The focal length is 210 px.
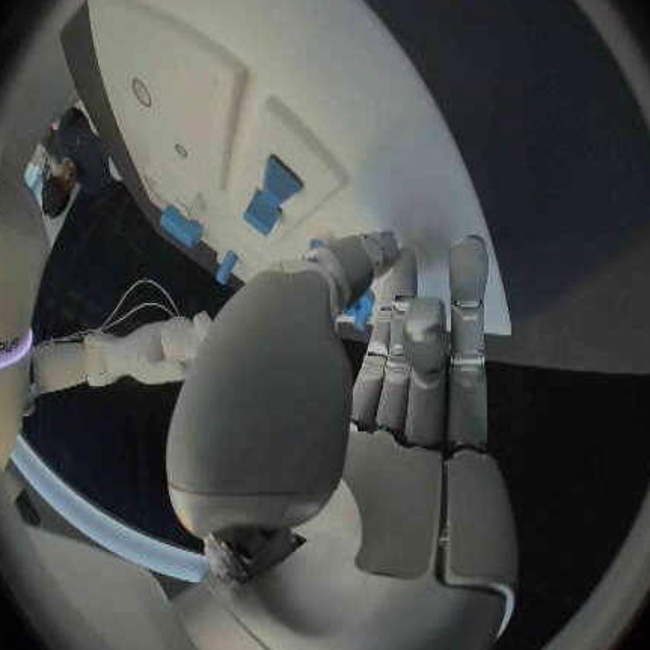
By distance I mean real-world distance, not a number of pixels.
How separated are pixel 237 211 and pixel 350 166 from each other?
0.131 m

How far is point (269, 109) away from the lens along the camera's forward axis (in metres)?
0.074

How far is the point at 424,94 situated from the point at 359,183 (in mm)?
54

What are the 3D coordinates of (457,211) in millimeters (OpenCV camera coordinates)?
(66, -45, 82)

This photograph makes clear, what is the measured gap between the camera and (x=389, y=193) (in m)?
0.095

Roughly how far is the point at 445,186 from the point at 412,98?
0.119ft

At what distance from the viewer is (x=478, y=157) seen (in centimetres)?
5.9

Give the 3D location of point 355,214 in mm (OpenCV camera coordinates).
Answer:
(19, -55, 120)

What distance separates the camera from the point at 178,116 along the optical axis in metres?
0.086

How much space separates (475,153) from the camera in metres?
0.059

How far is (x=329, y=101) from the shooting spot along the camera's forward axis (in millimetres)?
67

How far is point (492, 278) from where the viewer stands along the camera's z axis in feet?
0.351

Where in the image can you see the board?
(225, 86)

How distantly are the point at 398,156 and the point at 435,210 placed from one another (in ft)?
0.100

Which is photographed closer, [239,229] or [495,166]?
[495,166]

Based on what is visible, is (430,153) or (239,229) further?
(239,229)

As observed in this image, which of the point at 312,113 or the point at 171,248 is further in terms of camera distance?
the point at 171,248

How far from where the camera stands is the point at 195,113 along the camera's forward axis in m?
0.083
